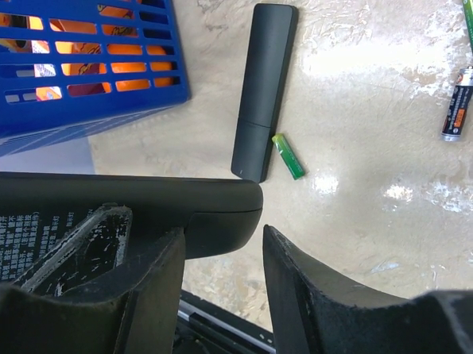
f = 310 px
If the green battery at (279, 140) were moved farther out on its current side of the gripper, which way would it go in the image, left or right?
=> Right
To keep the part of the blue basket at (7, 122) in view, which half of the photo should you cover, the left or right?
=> Right
